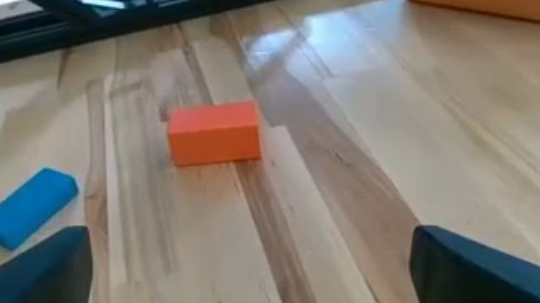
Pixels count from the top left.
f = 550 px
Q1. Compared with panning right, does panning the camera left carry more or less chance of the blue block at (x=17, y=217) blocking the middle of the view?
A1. more

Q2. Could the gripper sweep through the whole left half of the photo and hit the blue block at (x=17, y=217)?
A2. yes

